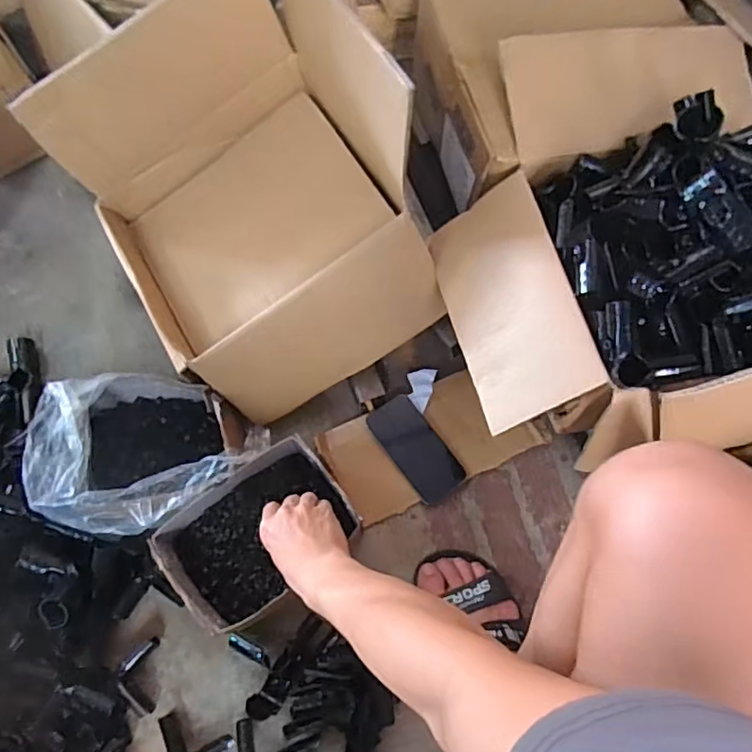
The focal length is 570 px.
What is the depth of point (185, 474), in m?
0.62
